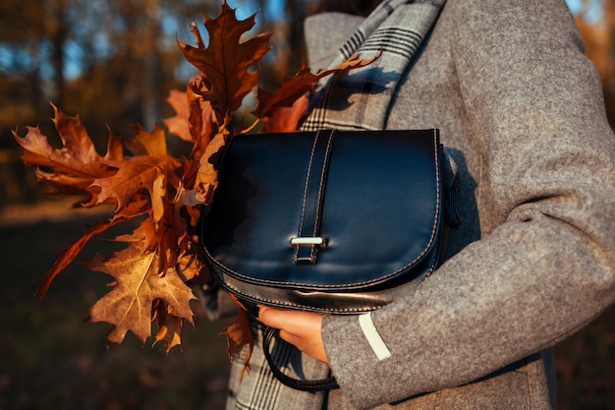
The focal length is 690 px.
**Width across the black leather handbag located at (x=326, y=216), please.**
23.9 centimeters

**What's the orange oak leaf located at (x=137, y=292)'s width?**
10.5 centimeters

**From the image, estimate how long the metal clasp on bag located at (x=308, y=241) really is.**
3.3 centimeters

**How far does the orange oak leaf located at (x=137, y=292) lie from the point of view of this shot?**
71.4 centimeters

